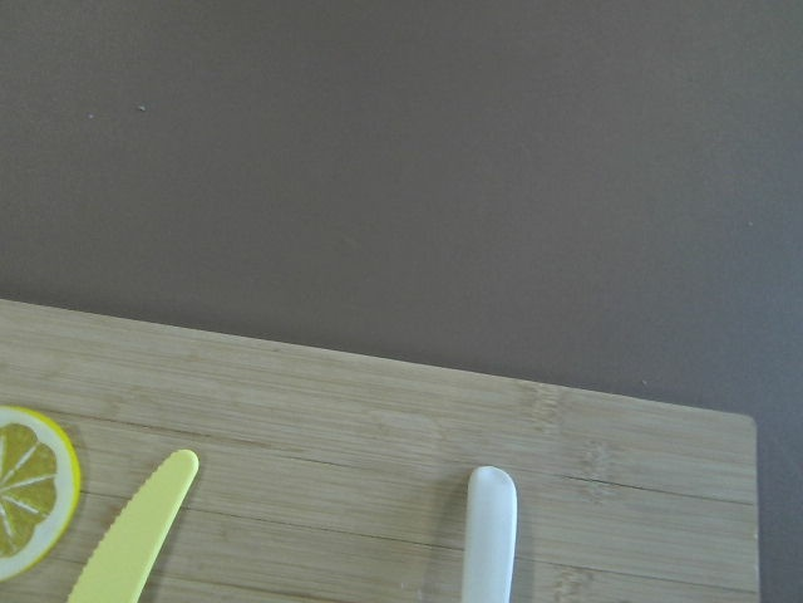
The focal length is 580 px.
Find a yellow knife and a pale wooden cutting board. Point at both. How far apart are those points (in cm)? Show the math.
Yellow knife: at (116, 572), depth ≈ 19.1 cm
Pale wooden cutting board: at (339, 457), depth ≈ 21.1 cm
Offset across the image ≈ 7.9 cm
Depth offset = 21.1 - 19.1 = 2.0 cm
Distance = √(offset across the image² + depth offset²) = √(7.9² + 2.0²) = 8.1 cm
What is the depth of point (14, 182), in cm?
24.8
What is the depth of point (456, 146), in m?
0.267
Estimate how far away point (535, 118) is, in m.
0.274
